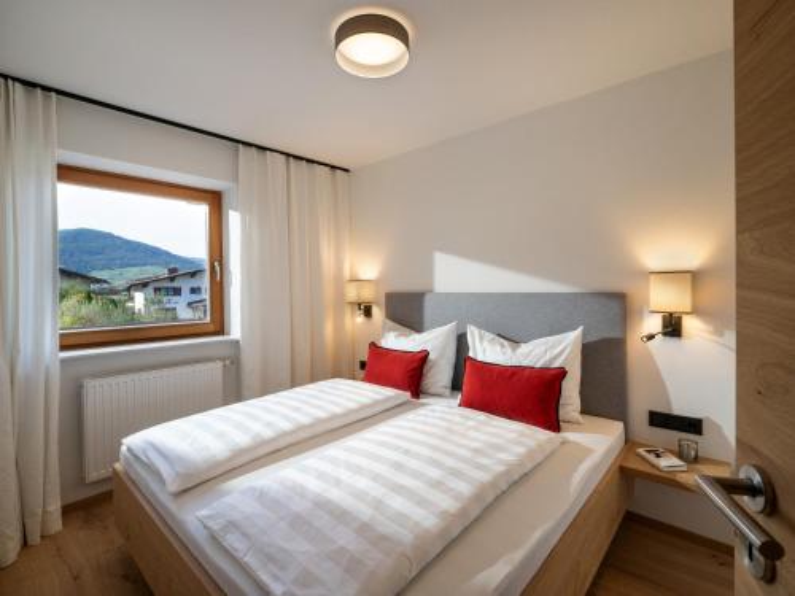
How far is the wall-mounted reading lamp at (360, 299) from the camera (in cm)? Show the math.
Endpoints: (365, 279), (365, 318)
Real span ≈ 34.9 cm
Span in pixels = 318 − 279 = 39 px
Focal length ≈ 370 px
Depth = focal length × real span ÷ span in pixels = 370 × 34.9 ÷ 39 = 331.1 cm
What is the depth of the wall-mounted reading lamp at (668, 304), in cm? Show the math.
Endpoints: (673, 271), (665, 336)
Real span ≈ 32.8 cm
Span in pixels = √((673 − 665)² + (336 − 271)²) = 65 px
Depth = focal length × real span ÷ span in pixels = 370 × 32.8 ÷ 65 = 186.7 cm
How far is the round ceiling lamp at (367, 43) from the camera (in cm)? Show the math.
Endpoints: (332, 41), (410, 41)
Real span ≈ 34.2 cm
Span in pixels = 410 − 332 = 78 px
Depth = focal length × real span ÷ span in pixels = 370 × 34.2 ÷ 78 = 162.2 cm
